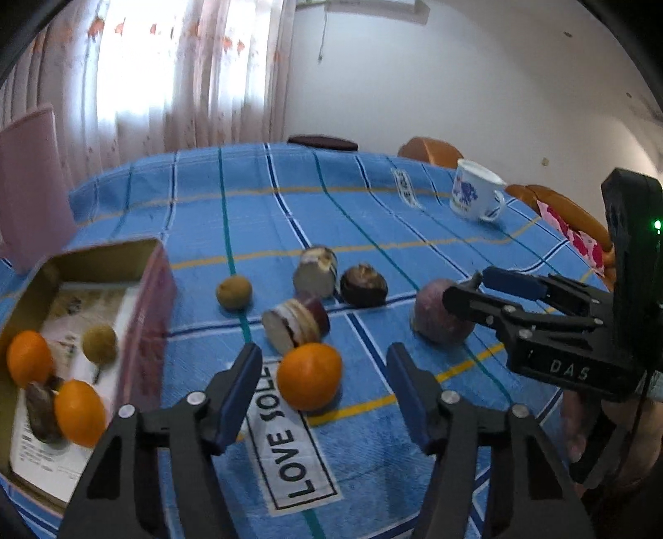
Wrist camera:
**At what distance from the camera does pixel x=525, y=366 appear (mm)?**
I'd estimate 84mm.

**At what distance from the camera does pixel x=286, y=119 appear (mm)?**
I'd estimate 2157mm.

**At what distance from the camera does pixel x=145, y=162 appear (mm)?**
I'd estimate 306mm.

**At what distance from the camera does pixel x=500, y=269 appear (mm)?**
I'd estimate 170mm.

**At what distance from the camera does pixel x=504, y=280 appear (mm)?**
I'd estimate 168mm.

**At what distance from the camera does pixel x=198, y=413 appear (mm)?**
I'd estimate 66mm.

